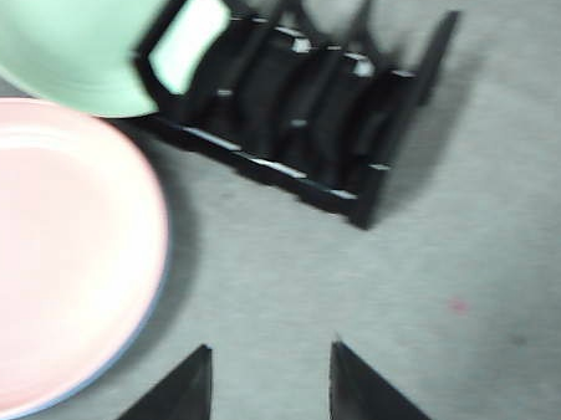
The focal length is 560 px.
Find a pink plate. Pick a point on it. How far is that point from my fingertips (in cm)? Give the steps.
Where the fingertips would meet: pixel (273, 362), depth ≈ 12.3 cm
Pink plate: pixel (16, 214), depth ≈ 36.4 cm
Forward = object depth - fingertip depth = 36.4 - 12.3 = 24.1 cm
Right of the fingertips ≈ -16.4 cm
Down from the fingertips ≈ -3.9 cm
Distance = √(forward² + right² + down²) = √(24.1² + (-16.4)² + (-3.9)²) = 29.4 cm
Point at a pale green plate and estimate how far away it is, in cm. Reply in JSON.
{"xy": [52, 6], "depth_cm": 35.1}
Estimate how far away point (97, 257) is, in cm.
35.1
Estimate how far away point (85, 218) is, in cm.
36.2
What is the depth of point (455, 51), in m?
0.41
